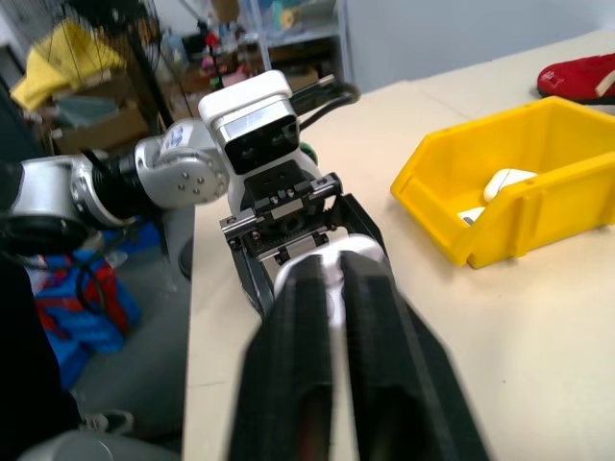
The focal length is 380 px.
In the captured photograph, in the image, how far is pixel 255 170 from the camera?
0.758 ft

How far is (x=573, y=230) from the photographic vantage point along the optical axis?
0.308 m

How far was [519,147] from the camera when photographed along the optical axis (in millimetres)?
377

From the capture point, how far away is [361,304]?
0.234 feet

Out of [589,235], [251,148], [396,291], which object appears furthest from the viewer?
[589,235]

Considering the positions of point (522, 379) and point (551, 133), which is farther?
point (551, 133)

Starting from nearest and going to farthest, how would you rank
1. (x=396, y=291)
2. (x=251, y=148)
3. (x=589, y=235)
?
(x=396, y=291) → (x=251, y=148) → (x=589, y=235)

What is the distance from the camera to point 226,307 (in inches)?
13.10

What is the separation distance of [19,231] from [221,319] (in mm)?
172

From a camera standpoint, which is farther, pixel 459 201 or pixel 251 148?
pixel 459 201

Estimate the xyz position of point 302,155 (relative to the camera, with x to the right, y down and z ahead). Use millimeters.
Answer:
(-1, -48, 239)

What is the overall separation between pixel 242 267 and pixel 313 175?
7.6cm

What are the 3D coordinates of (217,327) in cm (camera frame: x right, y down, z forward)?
(-7.1, 8.1, 31.5)

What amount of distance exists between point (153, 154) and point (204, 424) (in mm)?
205

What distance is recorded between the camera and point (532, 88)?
0.576 m

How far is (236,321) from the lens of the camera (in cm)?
31.7

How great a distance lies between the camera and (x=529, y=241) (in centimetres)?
29.6

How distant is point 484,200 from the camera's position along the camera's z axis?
1.214 feet

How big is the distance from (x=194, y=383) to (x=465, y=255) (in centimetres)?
22.6

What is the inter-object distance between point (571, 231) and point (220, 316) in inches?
11.87

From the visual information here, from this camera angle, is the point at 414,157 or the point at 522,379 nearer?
the point at 522,379

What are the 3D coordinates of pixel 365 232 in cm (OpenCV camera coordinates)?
(3.7, 0.1, 22.7)

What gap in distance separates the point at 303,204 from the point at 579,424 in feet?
0.642
